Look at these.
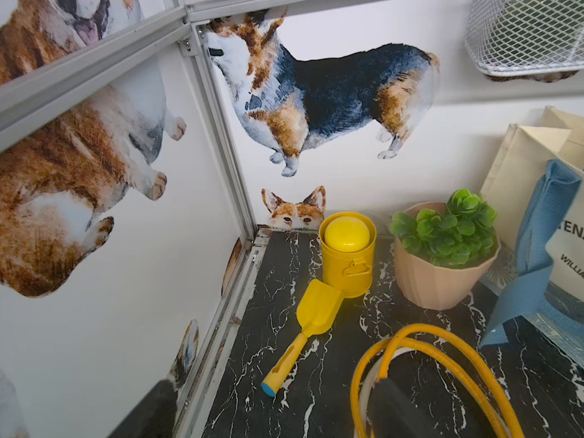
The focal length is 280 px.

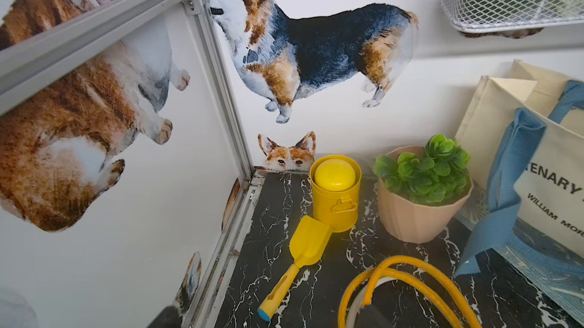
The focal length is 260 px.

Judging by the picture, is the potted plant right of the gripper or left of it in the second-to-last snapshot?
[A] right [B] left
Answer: A
